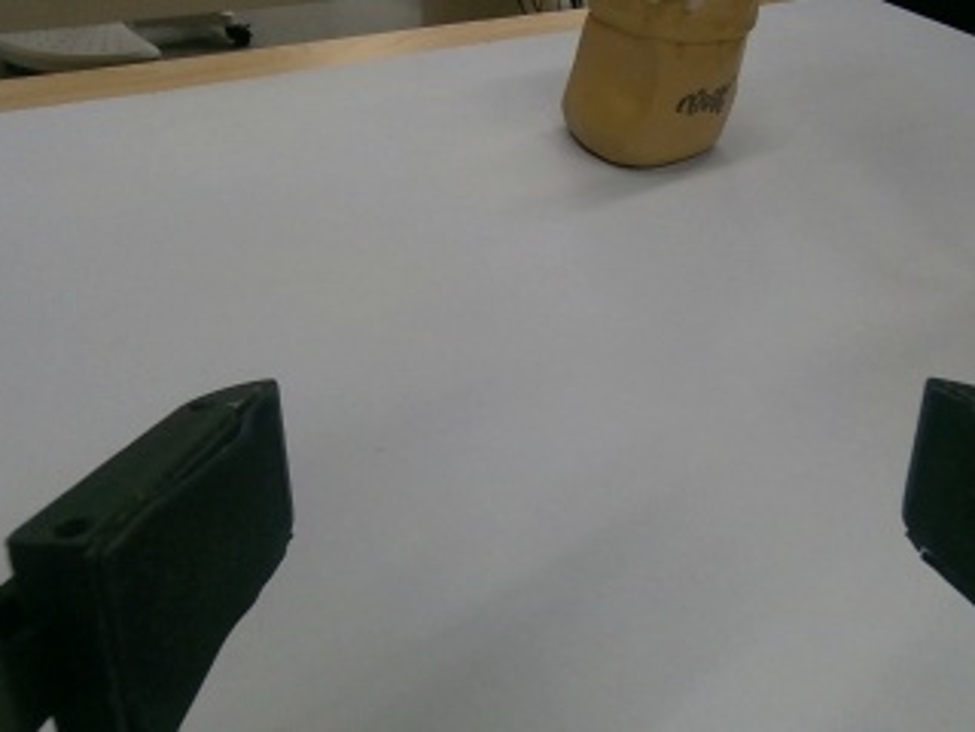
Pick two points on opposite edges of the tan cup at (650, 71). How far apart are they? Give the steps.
Actual size ≈ 7.9 cm
Edges: (578, 51), (736, 96)
Size in the image = √((736 − 578)² + (96 − 51)²) = 164 px
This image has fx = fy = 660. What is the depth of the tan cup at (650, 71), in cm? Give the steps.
Distance from the camera = focal length × actual size ÷ size in the image = 660 × 7.9 ÷ 164 = 31.8 cm
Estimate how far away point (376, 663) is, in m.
0.147
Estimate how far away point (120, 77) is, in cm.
39.4
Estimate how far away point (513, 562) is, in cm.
16.8
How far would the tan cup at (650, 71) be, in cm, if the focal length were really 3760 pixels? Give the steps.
Distance from the camera = focal length × actual size ÷ size in the image = 3760 × 7.9 ÷ 164 = 181.1 cm
